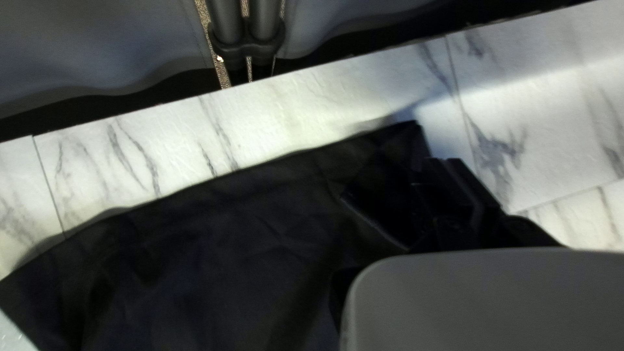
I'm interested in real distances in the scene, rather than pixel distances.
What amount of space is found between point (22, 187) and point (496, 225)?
0.282 metres

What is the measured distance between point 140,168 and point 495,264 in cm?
23.2

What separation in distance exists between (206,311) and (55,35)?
0.198 metres

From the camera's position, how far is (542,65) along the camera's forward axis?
0.936ft

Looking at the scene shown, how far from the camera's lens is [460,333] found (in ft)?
0.199

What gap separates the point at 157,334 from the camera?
0.240 m

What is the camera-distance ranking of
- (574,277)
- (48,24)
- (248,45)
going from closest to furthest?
1. (574,277)
2. (48,24)
3. (248,45)

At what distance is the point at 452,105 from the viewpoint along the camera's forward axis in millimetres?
275

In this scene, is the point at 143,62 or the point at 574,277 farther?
the point at 143,62

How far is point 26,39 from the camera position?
186 mm

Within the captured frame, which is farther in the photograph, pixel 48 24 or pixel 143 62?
pixel 143 62

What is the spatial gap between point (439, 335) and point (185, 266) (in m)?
0.219

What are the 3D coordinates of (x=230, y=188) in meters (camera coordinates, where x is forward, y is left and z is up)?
(0.251, 0.054, -0.008)

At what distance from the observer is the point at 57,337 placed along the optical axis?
0.226 m

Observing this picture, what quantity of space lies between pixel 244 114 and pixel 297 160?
0.052 meters

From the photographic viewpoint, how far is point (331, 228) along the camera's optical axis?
260 millimetres

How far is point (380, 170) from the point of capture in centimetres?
25.5

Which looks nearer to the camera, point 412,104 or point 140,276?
point 140,276

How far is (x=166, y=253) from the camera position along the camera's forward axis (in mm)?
244

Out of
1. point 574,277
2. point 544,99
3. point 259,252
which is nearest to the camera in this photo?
point 574,277

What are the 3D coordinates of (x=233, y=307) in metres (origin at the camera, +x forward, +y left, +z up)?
(0.250, 0.052, -0.096)

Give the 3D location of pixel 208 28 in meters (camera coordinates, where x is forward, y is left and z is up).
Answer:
(0.219, 0.061, 0.094)

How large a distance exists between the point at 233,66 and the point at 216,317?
18.4 cm
